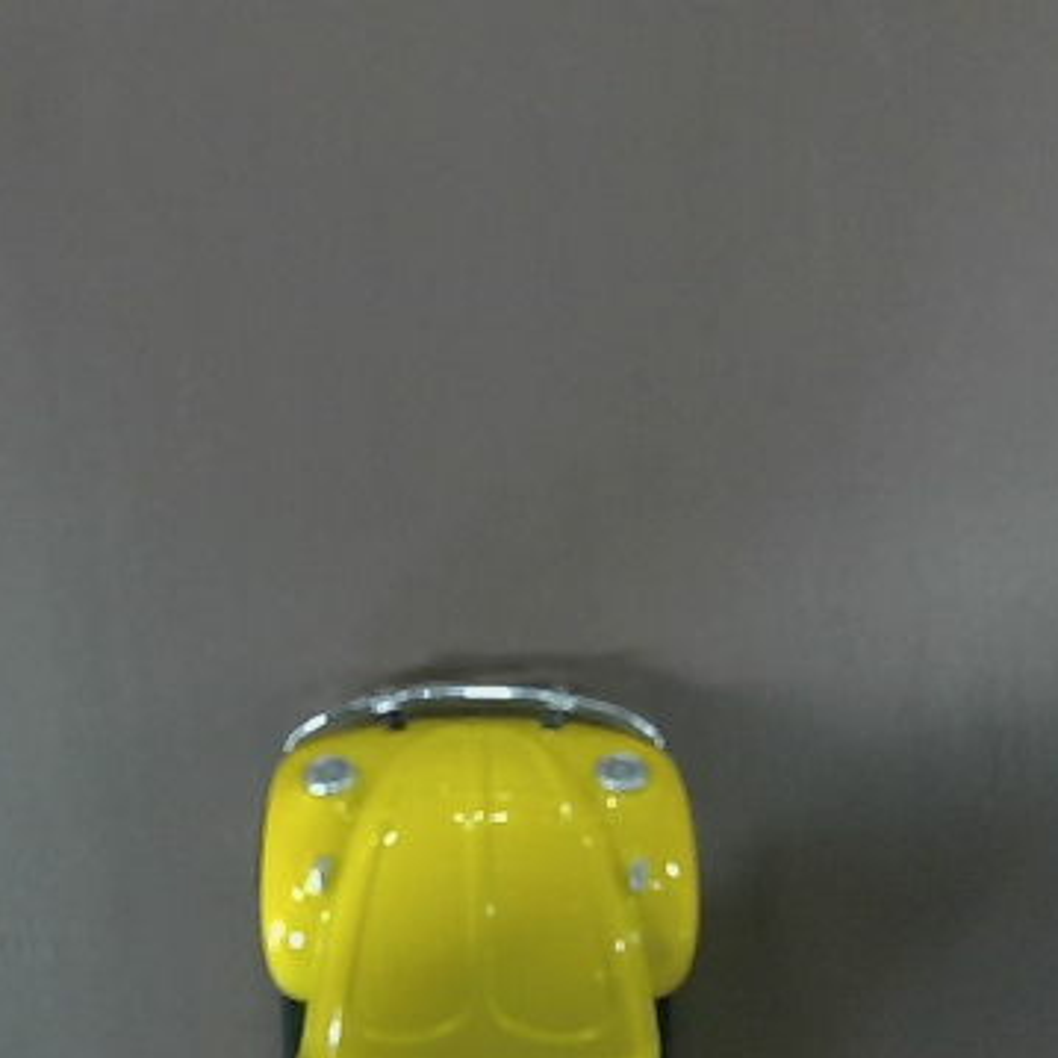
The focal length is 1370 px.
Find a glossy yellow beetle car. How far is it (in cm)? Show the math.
Position in the image: (484, 900)
Opposite edges: (299, 1049), (658, 1049)
Span in pixels = 658 - 299 = 359 px
True span ~ 3.6 cm
Depth = focal length * true span / span in pixels = 1370 * 3.6 / 359 = 13.7 cm
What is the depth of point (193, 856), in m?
0.169
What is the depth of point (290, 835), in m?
0.145
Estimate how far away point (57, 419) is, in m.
0.161
